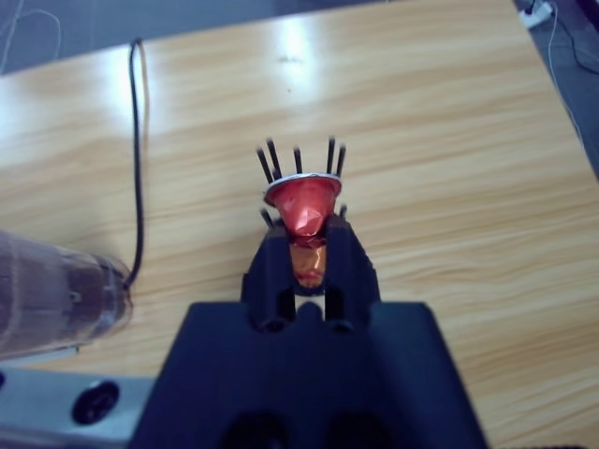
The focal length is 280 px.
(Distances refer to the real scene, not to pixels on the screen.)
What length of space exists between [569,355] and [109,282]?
20.69 inches

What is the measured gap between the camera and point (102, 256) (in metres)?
0.32

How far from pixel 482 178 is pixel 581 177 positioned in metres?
0.14

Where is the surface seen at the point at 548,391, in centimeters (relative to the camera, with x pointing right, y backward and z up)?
(27.4, -30.6, -17.4)

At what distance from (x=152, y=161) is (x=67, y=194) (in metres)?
0.12

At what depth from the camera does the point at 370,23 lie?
0.42m

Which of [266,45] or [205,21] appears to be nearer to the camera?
[266,45]

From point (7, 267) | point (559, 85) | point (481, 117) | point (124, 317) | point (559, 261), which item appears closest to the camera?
point (7, 267)

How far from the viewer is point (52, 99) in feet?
1.28

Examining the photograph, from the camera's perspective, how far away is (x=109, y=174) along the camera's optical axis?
0.36m

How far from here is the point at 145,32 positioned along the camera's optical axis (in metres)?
1.35

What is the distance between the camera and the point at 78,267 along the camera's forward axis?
0.842ft

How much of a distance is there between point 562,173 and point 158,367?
562mm

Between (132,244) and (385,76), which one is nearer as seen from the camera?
(132,244)

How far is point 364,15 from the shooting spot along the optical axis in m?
0.42

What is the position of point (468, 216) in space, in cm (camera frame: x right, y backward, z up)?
(20.4, -35.3, 2.7)

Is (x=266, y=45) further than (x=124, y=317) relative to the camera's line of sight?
Yes

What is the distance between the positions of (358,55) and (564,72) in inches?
63.47

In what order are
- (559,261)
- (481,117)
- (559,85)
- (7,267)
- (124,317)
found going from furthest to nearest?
(559,85), (481,117), (559,261), (124,317), (7,267)

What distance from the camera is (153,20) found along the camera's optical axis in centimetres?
136.7

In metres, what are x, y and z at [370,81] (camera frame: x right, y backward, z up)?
(0.089, -0.396, 0.223)

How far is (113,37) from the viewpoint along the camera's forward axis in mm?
1342

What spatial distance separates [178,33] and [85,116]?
1.31 meters
